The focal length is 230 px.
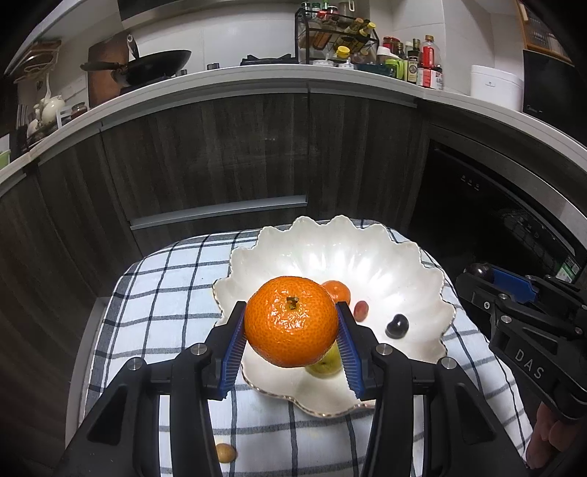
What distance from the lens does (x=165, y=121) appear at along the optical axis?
0.450m

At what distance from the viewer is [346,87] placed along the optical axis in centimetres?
47.9

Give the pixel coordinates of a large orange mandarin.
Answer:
(291, 321)

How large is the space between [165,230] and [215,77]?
0.481m

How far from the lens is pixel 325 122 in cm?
54.0

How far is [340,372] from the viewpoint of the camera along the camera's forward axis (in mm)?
222

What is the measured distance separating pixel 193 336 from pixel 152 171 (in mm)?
501

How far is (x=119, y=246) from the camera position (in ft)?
2.101

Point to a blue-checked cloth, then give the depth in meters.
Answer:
[165, 294], 0.314 meters

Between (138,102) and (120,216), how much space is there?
368 mm

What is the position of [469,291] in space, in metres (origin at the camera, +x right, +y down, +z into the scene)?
(0.130, 0.030, 0.123)

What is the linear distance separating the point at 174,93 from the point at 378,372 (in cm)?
63.0

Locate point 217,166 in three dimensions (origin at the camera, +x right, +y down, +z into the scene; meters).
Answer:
(-0.200, -0.228, 0.566)

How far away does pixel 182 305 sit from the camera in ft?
0.978

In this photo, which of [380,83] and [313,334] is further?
[380,83]

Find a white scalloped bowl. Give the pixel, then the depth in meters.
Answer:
(367, 253), 0.337 meters

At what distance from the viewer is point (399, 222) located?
81.1 centimetres

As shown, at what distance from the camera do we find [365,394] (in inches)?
2.32

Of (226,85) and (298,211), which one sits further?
(298,211)

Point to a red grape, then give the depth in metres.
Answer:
(361, 310), 0.271 metres

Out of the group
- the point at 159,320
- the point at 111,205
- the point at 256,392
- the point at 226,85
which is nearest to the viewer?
the point at 256,392
